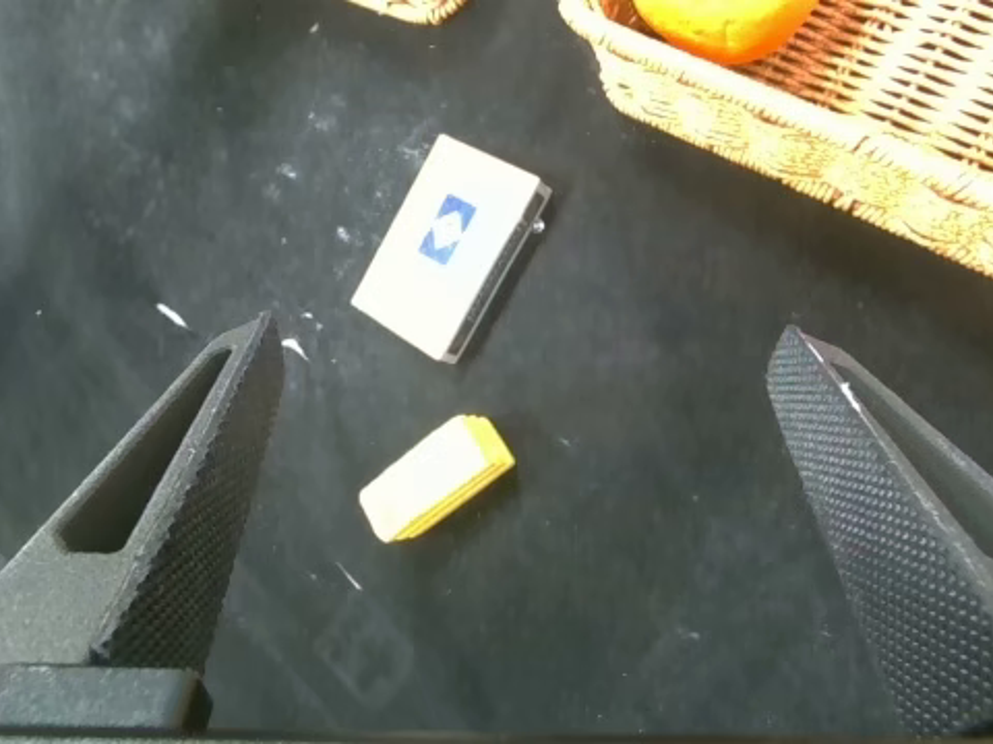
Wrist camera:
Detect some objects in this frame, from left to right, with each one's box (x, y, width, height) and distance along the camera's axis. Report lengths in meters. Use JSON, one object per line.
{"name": "white box", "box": [352, 136, 198, 228], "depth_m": 0.326}
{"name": "yellow and white block", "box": [360, 415, 155, 129], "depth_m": 0.297}

